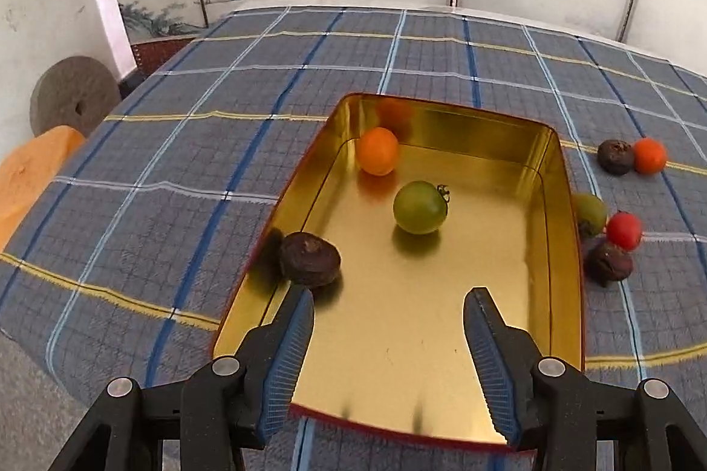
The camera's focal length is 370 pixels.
Query: What distance separates the green tomato from the camera (centimeters)?
Result: about 23.9 cm
Query: Quick check: width of the orange fruit at column 376, row 150 (centimeters)?
Result: about 3.2 cm
Query: How broad is the green tomato (centimeters)?
Result: about 3.6 cm
Query: Depth estimate for the orange fruit at column 376, row 150, please. Answer in centimeters.
Result: about 27.9 cm
Query: Could you tell me how far apart the dark fruit at column 309, row 259 and the orange fruit at column 376, row 150 really are (centimeters)?
Result: about 10.4 cm
Query: Compute the norm of the vector from the tray at column 389, row 365 to the green tomato at column 420, row 207. Answer in centimeters.
Result: about 10.1 cm
